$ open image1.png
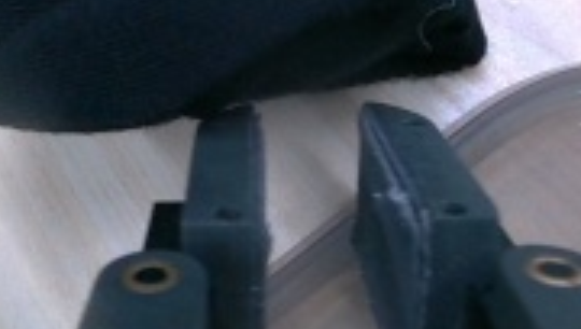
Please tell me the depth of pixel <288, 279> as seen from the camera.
5.0 inches.

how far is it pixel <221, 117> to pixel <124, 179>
1.8 inches.

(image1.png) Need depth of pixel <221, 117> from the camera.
3.9 inches.

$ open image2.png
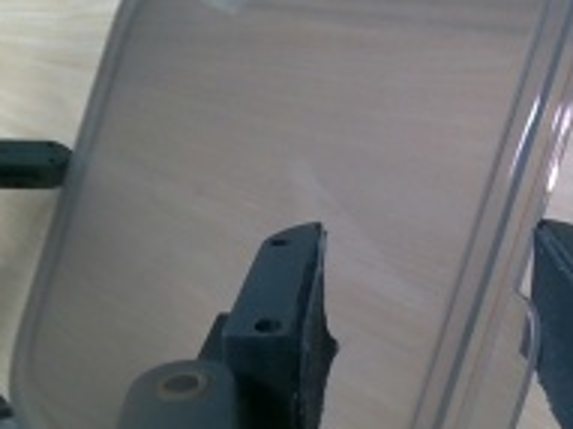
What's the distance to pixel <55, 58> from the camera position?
17.4 inches.

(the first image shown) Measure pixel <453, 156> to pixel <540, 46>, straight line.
2.4 inches.

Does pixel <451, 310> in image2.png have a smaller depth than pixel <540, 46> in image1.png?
No.

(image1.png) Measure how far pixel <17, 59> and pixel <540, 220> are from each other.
3.6 inches.

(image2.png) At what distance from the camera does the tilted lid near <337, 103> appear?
10.0 inches.

